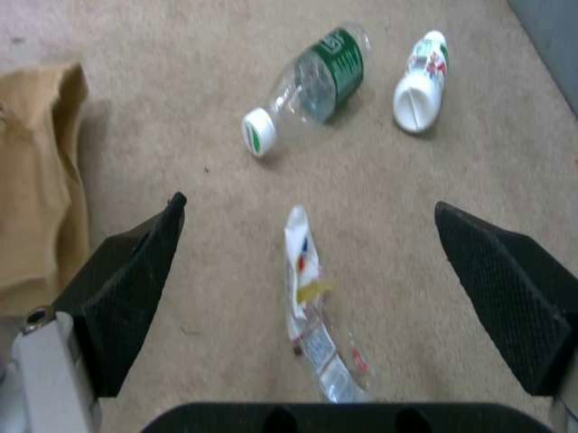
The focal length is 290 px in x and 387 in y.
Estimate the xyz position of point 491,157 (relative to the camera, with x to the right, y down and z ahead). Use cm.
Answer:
(20.7, -4.6, 29.9)

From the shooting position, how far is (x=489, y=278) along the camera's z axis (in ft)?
0.29

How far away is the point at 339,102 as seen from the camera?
308mm

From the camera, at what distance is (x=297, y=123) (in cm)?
29.0

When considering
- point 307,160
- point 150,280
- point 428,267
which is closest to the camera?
point 150,280

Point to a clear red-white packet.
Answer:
[304,271]

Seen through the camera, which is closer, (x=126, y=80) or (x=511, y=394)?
(x=511, y=394)

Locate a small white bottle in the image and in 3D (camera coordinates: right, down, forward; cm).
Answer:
[421,83], at (13.1, -10.0, 29.1)

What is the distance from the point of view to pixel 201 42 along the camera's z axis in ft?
1.25

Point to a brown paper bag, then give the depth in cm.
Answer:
(37, 180), 21.0 cm

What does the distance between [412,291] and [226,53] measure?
0.995 feet

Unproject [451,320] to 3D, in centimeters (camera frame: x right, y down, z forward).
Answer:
(11.4, 5.5, 20.6)

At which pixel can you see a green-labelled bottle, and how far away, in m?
(318, 82), 0.282 m

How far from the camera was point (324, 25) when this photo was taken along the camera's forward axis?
1.419 feet

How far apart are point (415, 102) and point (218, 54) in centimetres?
23.9

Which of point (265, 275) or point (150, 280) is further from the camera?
point (265, 275)

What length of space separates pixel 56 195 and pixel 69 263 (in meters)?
0.04

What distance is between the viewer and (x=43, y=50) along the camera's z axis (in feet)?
1.14

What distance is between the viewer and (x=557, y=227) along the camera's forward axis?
0.26 metres

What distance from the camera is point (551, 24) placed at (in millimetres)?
421

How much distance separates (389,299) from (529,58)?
413mm
